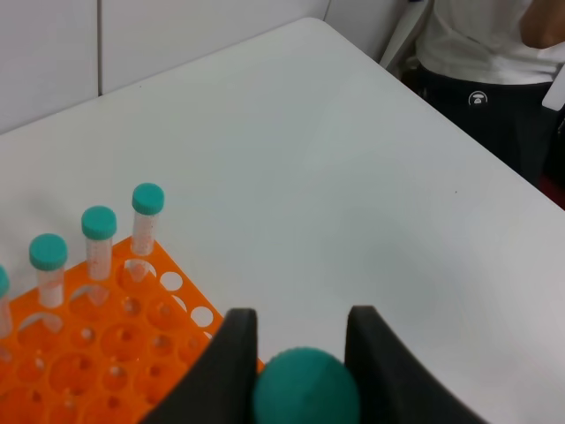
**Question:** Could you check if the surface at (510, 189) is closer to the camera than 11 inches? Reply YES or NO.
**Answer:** NO

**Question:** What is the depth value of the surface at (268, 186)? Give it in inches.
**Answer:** 18.8 inches

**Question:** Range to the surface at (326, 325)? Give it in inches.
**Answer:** 15.8 inches

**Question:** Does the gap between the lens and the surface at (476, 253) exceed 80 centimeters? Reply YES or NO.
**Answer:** NO

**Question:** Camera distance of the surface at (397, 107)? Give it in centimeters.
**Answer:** 60.2 centimeters

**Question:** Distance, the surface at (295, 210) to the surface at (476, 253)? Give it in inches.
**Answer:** 6.7 inches

